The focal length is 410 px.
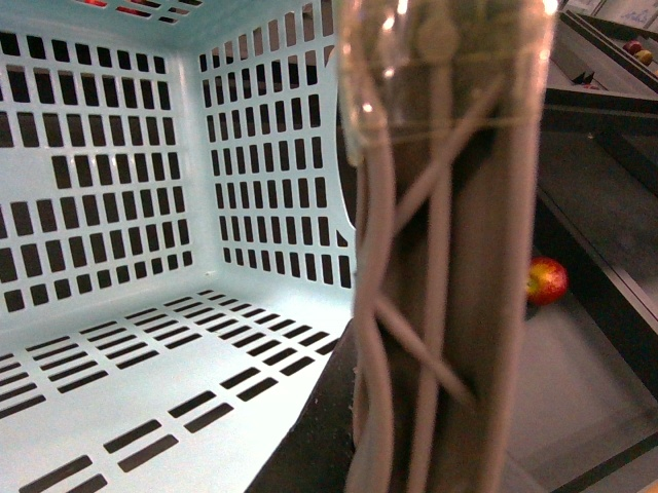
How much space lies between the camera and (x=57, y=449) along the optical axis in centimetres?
19.3

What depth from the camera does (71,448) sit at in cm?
19.4

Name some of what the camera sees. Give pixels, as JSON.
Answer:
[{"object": "red-yellow apple", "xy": [546, 279]}]

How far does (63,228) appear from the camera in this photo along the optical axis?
28.7 centimetres

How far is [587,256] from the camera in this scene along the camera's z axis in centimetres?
75.3

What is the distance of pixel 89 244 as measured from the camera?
0.985 ft

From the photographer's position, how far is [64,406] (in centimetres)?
22.0

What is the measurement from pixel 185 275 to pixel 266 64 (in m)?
0.184

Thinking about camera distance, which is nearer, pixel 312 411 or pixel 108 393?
pixel 312 411

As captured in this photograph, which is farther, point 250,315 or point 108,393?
point 250,315

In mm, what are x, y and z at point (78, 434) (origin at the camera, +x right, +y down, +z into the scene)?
(-124, 91, 201)

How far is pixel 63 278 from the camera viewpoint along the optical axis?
291mm

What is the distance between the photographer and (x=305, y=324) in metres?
0.298

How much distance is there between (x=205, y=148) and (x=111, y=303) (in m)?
0.144

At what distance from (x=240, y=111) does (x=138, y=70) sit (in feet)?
0.265

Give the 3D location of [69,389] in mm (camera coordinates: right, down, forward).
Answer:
(-148, 79, 232)

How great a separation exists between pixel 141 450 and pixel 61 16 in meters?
0.271

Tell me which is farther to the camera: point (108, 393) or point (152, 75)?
point (152, 75)
